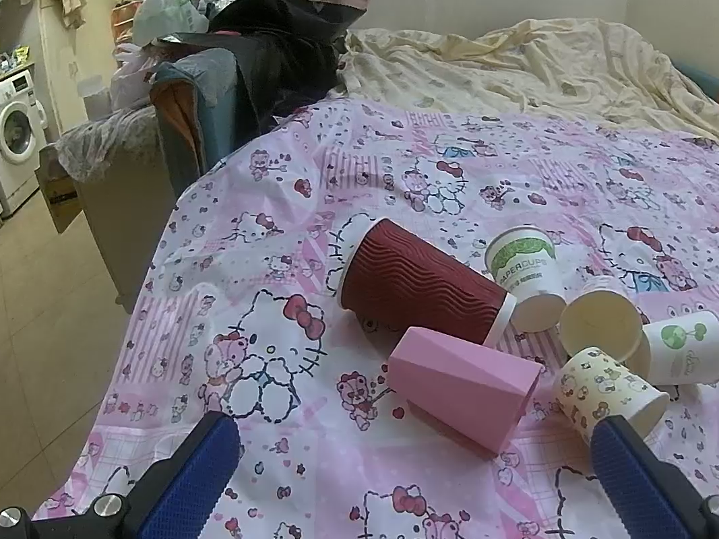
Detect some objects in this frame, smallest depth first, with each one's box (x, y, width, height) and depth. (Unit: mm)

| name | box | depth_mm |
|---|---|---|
| dark red ripple cup | [337, 218, 179, 128] | 312 |
| white green paper cup | [486, 226, 79, 107] | 363 |
| white plastic bag | [110, 44, 46, 67] | 634 |

